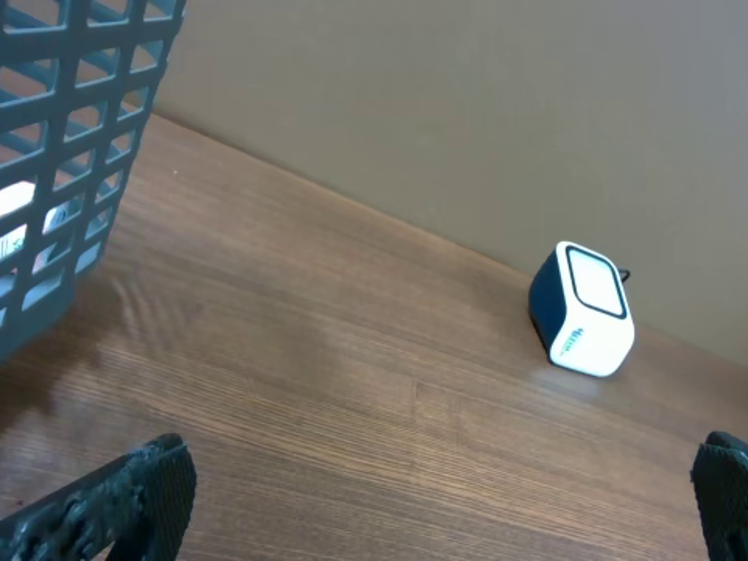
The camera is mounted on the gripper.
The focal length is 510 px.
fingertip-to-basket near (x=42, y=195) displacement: 7 inches to the left, 0 inches up, 5 inches forward
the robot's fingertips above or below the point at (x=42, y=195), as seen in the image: below
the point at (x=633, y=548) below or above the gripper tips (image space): below
